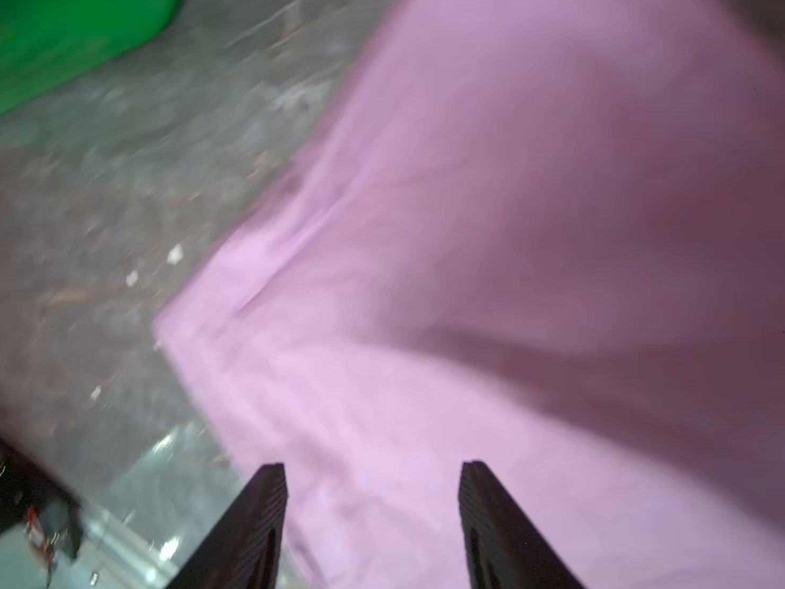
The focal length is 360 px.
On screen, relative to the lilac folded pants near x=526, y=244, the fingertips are lower.
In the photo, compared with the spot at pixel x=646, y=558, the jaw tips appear higher.
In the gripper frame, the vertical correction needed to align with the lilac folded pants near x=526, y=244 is 1.7 in up.
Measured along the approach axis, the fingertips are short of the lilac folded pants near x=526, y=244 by 2.1 in.
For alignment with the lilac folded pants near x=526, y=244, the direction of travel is right.
